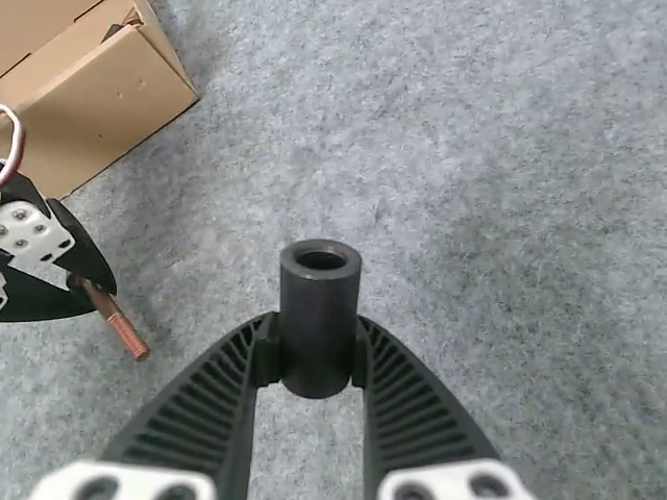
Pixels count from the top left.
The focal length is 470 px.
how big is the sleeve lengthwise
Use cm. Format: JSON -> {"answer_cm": 4}
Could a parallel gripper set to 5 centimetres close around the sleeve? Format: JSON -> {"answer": true}
